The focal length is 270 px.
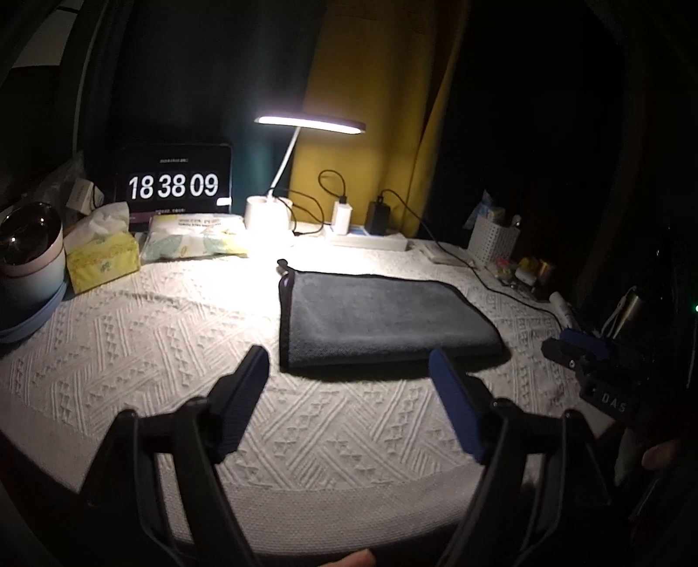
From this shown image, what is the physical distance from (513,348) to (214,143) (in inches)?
26.48

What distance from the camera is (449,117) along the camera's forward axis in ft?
1.73

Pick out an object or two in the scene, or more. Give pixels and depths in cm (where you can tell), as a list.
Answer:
- towel [384,316]: 35.1 cm
- power strip [371,240]: 57.0 cm
- round pink-and-blue pot [31,257]
- yellow tissue box [103,257]
- white textured tablecloth [153,332]: 23.9 cm
- clock display [173,186]: 41.7 cm

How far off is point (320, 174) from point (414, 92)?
273 millimetres

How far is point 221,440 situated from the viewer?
6.3 centimetres

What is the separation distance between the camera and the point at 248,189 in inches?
20.37

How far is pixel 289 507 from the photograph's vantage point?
13.8 centimetres

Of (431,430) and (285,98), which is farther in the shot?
(285,98)

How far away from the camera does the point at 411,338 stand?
30.1 cm

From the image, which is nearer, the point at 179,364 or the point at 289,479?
the point at 289,479

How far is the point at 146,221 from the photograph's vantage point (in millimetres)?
391

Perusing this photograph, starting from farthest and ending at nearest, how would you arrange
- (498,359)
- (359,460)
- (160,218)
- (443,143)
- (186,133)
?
(443,143), (186,133), (160,218), (498,359), (359,460)

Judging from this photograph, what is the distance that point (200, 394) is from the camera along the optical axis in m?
0.20

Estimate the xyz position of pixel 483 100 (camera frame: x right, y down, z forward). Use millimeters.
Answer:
(359, -479, 520)

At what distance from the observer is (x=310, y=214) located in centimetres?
59.7

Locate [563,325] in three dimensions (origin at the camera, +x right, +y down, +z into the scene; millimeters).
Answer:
(472, 97, 439)

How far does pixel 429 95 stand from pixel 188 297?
0.59 meters

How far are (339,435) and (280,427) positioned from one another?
51 millimetres
